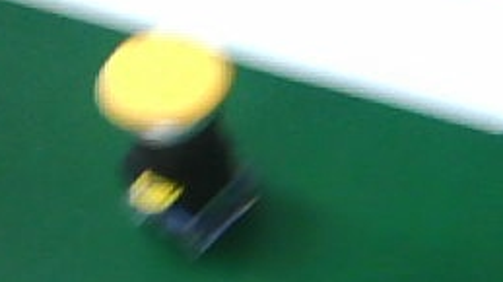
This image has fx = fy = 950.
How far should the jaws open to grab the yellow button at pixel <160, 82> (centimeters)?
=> 4 cm
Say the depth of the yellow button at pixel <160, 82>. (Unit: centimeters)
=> 28 cm
